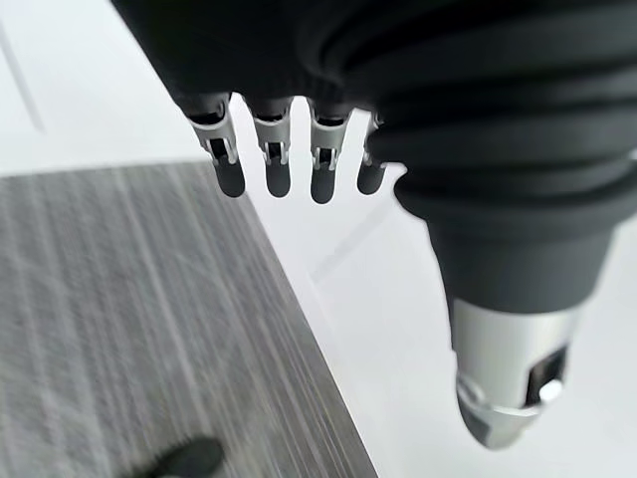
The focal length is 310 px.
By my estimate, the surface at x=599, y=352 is 27.0 cm from the camera.
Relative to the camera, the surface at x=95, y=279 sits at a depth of 59.0 cm.
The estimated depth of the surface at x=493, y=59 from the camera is 4.2 cm.
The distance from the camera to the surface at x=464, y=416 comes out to 7.7 cm.
